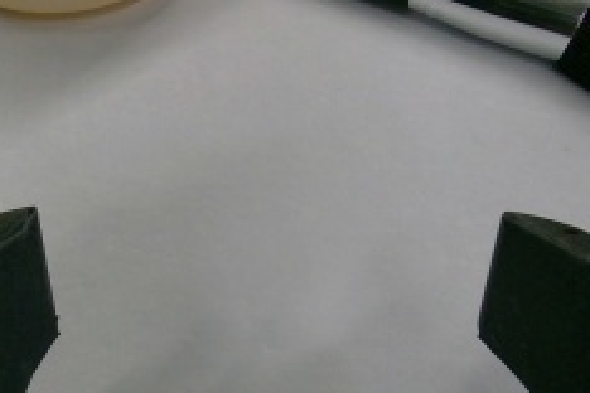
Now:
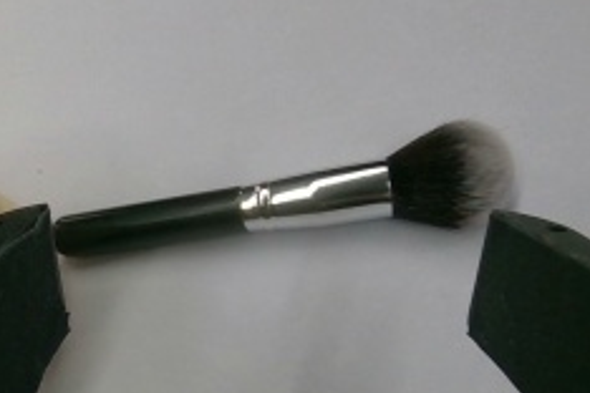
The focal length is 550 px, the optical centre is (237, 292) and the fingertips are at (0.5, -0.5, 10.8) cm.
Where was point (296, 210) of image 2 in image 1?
[469, 0]
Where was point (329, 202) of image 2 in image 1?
[508, 5]
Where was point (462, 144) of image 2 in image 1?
out of view
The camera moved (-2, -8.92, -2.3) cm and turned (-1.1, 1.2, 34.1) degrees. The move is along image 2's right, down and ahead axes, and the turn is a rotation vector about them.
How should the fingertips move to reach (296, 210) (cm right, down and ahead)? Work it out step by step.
Match in image 1: (469, 0)
Lens distortion: small
Without the rotation = (469, 0) rotated by (1.1, -1.2, -34.1) degrees = (252, -89)
Disparity in y = -89 − 210 = -299 px
Pixels from centre = -89 − 292 = -381 px
Depth = (focal length × move down − pixels from centre × move ahead) ÷ disparity = (550 × (-8.92) − (-381) × (-2.3)) ÷ (-299) = (-4906 − 876.3) ÷ (-299) = -5782.3 ÷ (-299) = 19.3 cm
Right of the camera = (x − centre x) × depth ÷ focal length = (296 − 237) × 19.3 ÷ 550 = 2.1 cm
Down from the camera = (y − centre y) × depth ÷ focal length = (210 − 292) × 19.3 ÷ 550 = -2.9 cm
Offset = (right, down, depth) − fingertips = (2.1, -2.9, 19.3) − (0.5, -0.5, 10.8) = (1.6, -2.4, 8.5) cm
Between the fingers? no
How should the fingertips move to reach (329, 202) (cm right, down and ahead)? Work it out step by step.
Match in image 1: (508, 5)
Lens distortion: small
Without the rotation = (508, 5) rotated by (1.1, -1.2, -34.1) degrees = (287, -107)
Disparity in y = -107 − 202 = -309 px
Pixels from centre = -107 − 292 = -399 px
Depth = (focal length × move down − pixels from centre × move ahead) ÷ disparity = (550 × (-8.92) − (-399) × (-2.3)) ÷ (-309) = (-4906 − 917.7) ÷ (-309) = -5823.7 ÷ (-309) = 18.8 cm
Right of the camera = (x − centre x) × depth ÷ focal length = (329 − 237) × 18.8 ÷ 550 = 3.1 cm
Down from the camera = (y − centre y) × depth ÷ focal length = (202 − 292) × 18.8 ÷ 550 = -3.1 cm
Offset = (right, down, depth) − fingertips = (3.1, -3.1, 18.8) − (0.5, -0.5, 10.8) = (2.6, -2.6, 8.0) cm
Between the fingers? no
